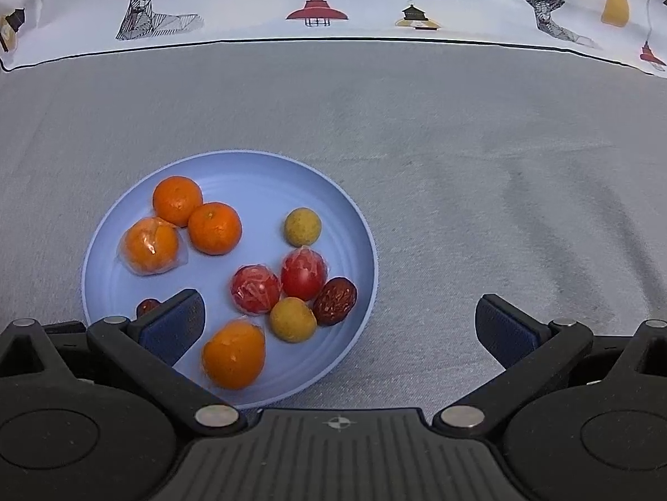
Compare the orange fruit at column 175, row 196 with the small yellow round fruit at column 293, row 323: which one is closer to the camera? the small yellow round fruit
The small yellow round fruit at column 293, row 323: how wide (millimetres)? 28 mm
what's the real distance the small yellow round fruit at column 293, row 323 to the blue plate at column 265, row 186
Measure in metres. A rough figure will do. 0.12 m
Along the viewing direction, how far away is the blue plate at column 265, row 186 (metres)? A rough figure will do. 0.32 m
